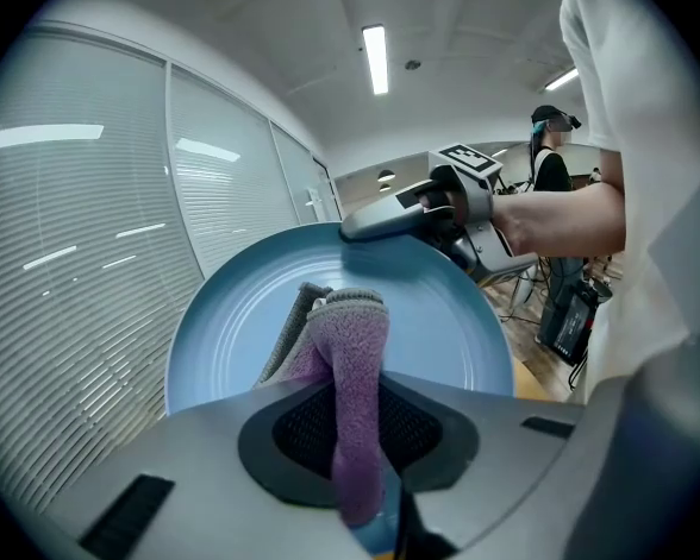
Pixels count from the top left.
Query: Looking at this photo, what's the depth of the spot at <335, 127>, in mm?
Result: 2886 mm
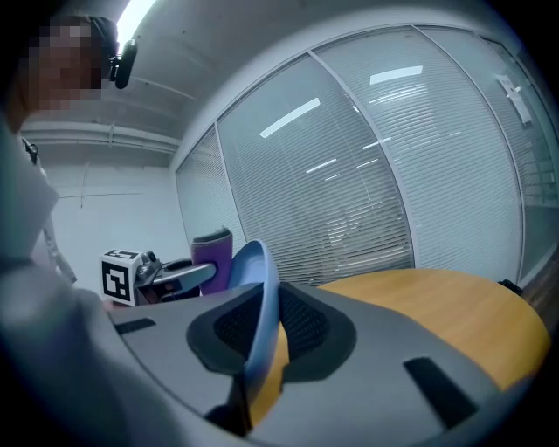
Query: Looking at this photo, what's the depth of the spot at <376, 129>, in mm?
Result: 536 mm
